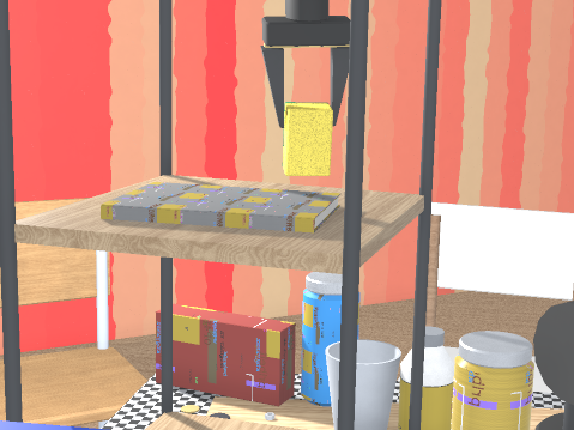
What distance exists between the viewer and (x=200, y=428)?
103.5 centimetres

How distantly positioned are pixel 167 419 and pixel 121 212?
0.341 metres

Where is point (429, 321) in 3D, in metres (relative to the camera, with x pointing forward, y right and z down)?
(2.576, 0.377, 0.283)

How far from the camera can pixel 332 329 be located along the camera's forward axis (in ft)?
3.628

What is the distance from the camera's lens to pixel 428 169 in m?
0.934

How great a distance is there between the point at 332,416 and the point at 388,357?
0.322 ft

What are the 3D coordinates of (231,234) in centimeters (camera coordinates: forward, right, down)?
(75.3, -4.2, 1.5)

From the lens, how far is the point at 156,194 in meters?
0.847

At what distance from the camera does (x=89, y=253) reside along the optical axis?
251.4 centimetres

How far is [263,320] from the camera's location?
115.4 centimetres

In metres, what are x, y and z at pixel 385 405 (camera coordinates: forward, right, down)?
(1.034, 0.104, 0.202)

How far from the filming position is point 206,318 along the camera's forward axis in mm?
1161

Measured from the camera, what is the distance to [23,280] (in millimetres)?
2454

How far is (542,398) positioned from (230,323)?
0.384 meters

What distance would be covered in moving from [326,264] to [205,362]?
50.2cm

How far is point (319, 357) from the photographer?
1115 millimetres
